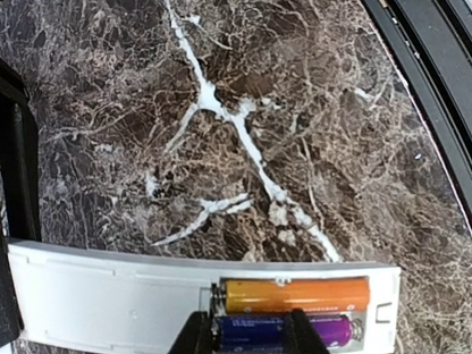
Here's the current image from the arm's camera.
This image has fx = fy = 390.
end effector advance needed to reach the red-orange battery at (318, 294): 0.011 metres
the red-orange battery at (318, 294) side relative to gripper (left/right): Right
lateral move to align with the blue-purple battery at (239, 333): 0.002 metres left
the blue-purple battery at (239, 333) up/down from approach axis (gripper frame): 0.004 metres down
